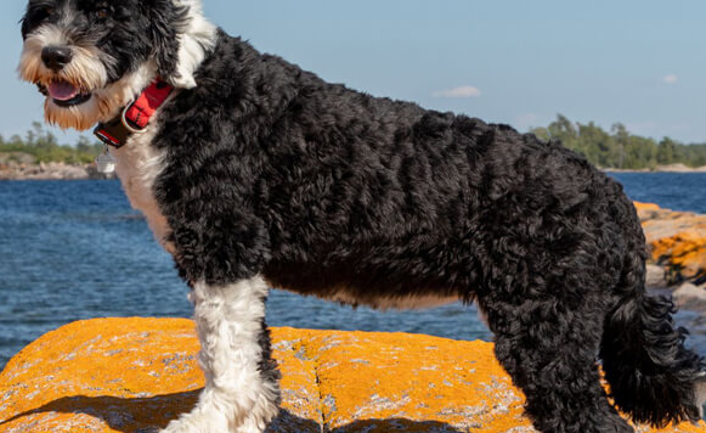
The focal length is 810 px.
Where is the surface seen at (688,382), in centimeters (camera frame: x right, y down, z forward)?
(176, 87, 421)

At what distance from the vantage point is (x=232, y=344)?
12.7 feet

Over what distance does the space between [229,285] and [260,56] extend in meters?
1.20

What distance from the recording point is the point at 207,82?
3.98m

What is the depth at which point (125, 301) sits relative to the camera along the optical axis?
63.7ft

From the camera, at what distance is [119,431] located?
4.55m

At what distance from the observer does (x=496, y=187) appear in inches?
148

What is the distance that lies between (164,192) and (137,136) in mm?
294

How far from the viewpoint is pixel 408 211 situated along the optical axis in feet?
12.5

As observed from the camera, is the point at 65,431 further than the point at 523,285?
Yes

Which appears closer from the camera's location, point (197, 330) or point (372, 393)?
point (197, 330)

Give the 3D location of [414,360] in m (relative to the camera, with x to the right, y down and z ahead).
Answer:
(0.48, 1.11, 6.26)

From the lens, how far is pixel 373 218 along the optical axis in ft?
12.7

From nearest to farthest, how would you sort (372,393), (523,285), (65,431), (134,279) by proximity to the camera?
(523,285) → (65,431) → (372,393) → (134,279)

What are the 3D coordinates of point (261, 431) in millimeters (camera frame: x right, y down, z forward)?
(-500, 1179, 4492)

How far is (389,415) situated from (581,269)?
2052 millimetres

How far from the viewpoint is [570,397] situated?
3.79 m

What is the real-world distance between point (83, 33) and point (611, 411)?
307cm

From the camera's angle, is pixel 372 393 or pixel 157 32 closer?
pixel 157 32

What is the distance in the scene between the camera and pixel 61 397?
212 inches

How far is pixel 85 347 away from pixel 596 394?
165 inches

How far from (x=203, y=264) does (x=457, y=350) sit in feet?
10.8

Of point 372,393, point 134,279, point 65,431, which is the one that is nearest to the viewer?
point 65,431
